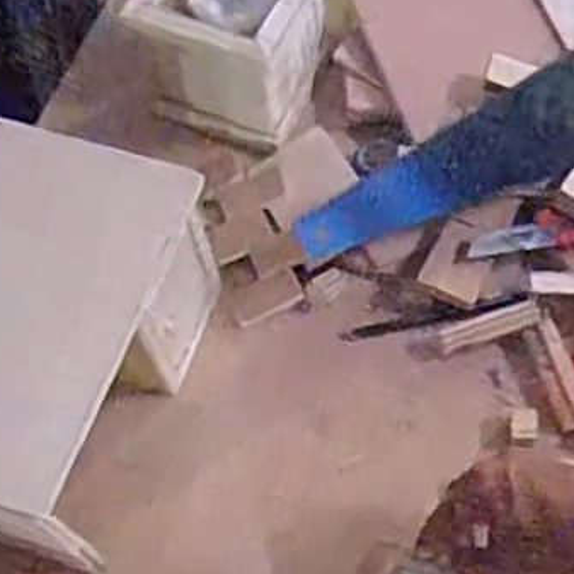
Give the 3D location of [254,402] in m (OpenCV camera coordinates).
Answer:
(-0.021, 0.079, 0.661)

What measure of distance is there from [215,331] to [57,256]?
0.433 feet

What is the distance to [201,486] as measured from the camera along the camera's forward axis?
63.7 cm

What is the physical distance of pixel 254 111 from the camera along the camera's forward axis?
28.78 inches

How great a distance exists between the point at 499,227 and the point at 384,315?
102 mm

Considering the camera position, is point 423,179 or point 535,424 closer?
point 535,424

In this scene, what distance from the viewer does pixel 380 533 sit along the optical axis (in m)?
0.616

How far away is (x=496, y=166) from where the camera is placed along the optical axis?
0.680 m

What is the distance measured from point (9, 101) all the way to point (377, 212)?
367mm

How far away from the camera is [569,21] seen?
74.2cm

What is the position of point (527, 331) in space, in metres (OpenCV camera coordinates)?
(0.164, 0.030, 0.648)

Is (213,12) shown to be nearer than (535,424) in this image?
No

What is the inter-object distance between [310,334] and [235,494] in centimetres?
12.2

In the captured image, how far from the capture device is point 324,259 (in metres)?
0.689

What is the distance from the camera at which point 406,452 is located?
63.8cm

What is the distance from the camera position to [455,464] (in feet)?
2.059

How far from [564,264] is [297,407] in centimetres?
21.0

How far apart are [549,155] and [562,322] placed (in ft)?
0.404

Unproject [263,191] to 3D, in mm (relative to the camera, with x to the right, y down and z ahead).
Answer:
(-16, -68, 711)

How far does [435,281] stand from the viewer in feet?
2.193
